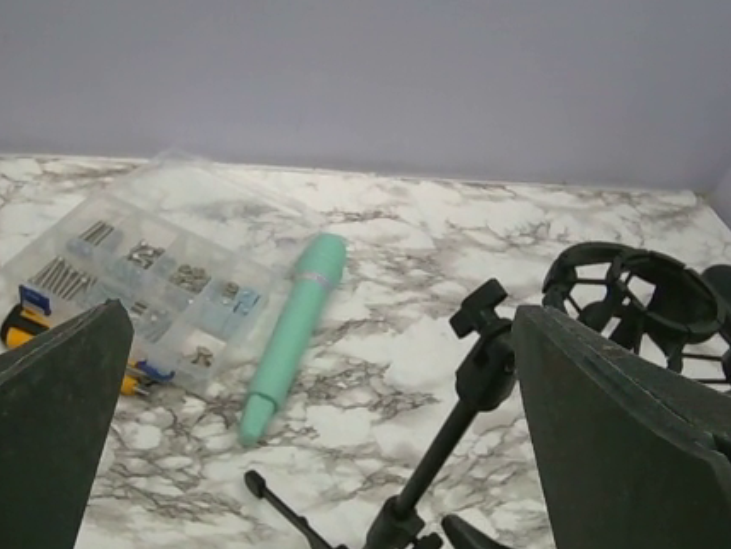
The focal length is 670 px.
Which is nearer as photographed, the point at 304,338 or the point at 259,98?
the point at 304,338

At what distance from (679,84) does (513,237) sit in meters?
0.308

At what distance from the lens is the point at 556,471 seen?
123mm

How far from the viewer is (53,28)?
62.2cm

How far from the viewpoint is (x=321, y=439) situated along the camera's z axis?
1.833 ft

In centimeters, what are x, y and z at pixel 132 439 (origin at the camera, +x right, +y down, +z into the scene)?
(-18.0, 12.6, 51.5)

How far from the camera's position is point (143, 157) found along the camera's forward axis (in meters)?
0.752

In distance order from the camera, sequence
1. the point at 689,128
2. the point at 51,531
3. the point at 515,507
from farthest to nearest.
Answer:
the point at 689,128
the point at 515,507
the point at 51,531

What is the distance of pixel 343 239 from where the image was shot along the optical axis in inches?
29.05

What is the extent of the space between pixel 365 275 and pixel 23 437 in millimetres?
610

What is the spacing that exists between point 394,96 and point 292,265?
24.1cm

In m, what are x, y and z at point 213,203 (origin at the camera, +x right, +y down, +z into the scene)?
(-0.166, -0.078, 0.724)

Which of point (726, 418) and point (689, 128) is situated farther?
point (689, 128)

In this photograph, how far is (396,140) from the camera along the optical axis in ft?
2.702

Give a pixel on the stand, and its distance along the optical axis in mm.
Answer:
(435, 459), 322 mm

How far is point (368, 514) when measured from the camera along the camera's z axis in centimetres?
52.5

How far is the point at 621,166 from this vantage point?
952 millimetres

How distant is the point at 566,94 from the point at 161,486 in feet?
2.128
